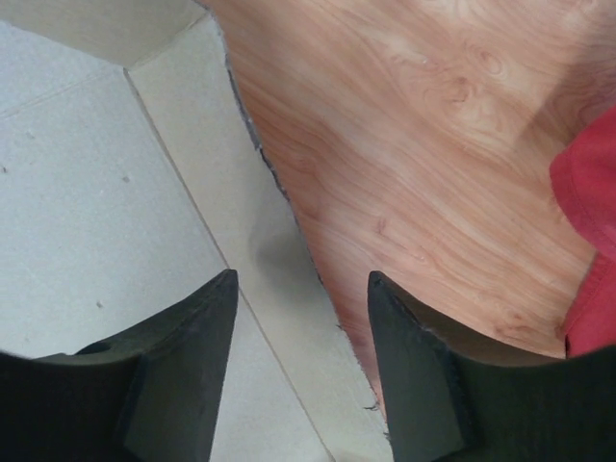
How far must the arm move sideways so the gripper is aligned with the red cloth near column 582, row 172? 4.9in right.
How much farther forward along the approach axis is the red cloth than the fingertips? Approx. 1.5in.
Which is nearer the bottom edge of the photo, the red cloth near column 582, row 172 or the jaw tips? The jaw tips.
